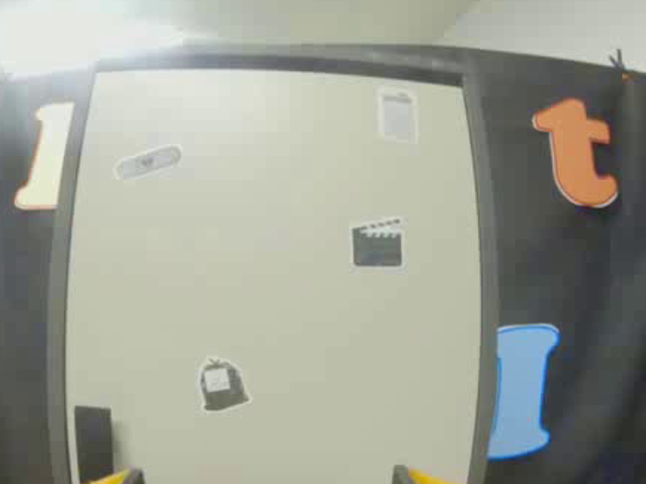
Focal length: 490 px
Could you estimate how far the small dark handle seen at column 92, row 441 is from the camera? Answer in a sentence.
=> Along the camera's viewing axis, the small dark handle seen at column 92, row 441 is 12.4 inches out.
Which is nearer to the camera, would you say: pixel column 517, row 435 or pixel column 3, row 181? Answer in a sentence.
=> Of pixel column 517, row 435 and pixel column 3, row 181, the lower depth value goes to pixel column 517, row 435.
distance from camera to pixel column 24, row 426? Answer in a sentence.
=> Measured from the camera, pixel column 24, row 426 is 31.5 inches away.
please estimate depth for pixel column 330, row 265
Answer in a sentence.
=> The estimated depth of pixel column 330, row 265 from the camera is 15.2 inches.
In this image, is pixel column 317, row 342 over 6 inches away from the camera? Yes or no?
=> yes
